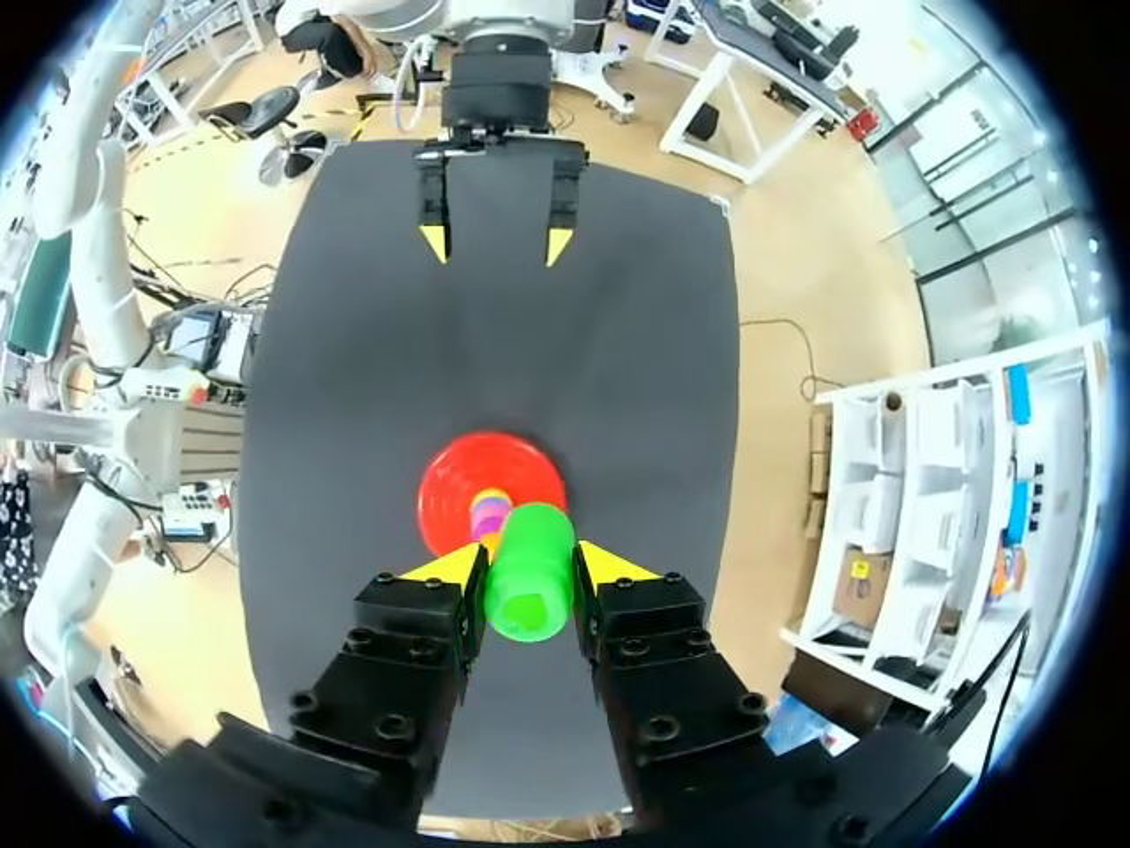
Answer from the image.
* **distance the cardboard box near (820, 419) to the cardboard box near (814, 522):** 457 millimetres.
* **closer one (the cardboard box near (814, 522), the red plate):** The red plate.
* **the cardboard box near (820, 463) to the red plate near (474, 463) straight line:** 1580 millimetres.
